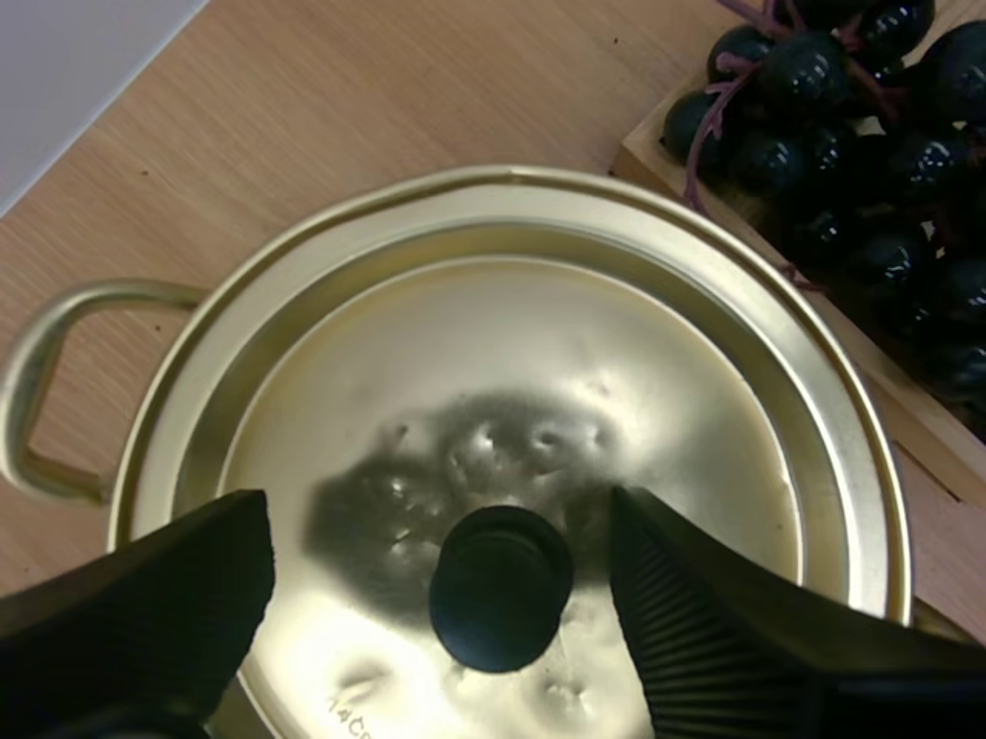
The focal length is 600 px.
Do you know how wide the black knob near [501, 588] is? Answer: 2.3 centimeters
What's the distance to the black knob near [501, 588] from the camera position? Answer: 10.2 centimeters
